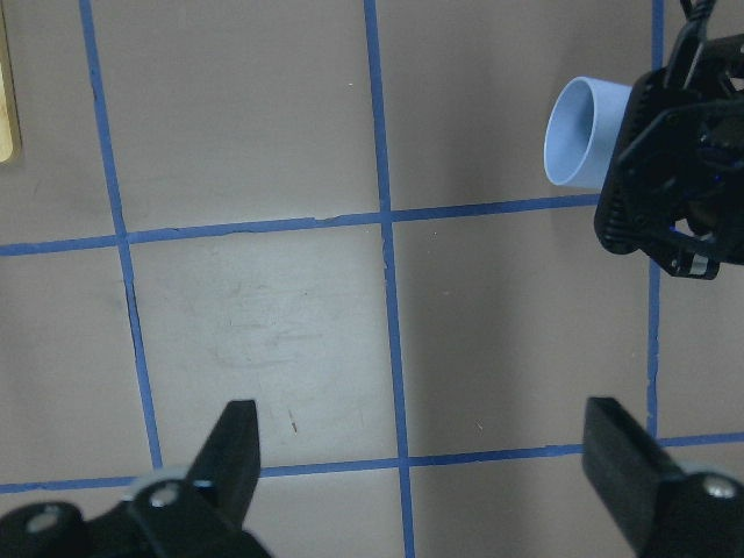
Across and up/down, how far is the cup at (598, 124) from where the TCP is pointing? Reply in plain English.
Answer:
Adjust 5.1in right and 3.8in up.
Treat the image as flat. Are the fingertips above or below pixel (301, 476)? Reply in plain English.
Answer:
The fingertips appear above pixel (301, 476) in the image.
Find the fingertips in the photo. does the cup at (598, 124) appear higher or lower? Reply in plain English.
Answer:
The cup at (598, 124) is higher in the photo.
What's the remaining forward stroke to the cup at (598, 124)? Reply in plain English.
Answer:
Around 9.3in forward.
